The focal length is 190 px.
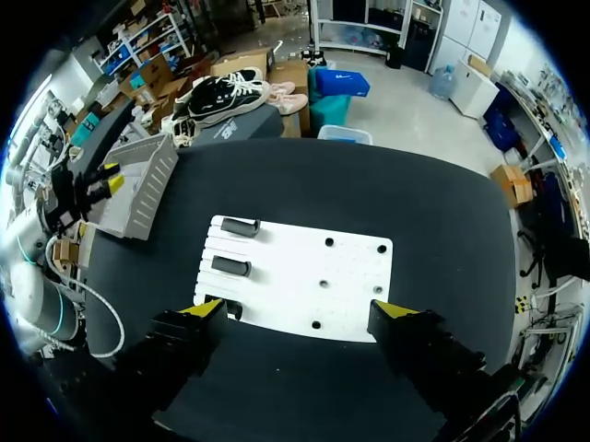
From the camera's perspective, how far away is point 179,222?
330 mm

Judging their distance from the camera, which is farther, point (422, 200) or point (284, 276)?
point (422, 200)

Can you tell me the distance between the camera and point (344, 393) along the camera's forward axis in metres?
0.218

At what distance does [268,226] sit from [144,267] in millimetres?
289

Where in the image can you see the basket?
[137, 184]

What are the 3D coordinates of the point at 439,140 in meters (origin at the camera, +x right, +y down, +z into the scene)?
(1.247, -0.810, 1.257)

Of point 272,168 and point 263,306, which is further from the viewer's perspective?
point 272,168

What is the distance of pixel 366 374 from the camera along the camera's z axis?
225 mm

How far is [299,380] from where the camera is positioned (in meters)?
0.233

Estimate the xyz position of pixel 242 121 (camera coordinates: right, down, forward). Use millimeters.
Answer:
(-191, -376, 567)

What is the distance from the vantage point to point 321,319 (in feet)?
0.828

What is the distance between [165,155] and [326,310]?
44.6cm

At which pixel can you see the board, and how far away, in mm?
(304, 276), 273 mm

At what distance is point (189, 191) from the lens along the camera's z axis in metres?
0.350

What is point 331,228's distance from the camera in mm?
299

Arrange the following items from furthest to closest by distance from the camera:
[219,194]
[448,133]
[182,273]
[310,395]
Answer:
[448,133] > [219,194] > [182,273] > [310,395]

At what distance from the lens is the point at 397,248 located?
0.920 ft

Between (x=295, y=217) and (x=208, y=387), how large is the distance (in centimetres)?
34.3

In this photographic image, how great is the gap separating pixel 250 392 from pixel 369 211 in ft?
1.188
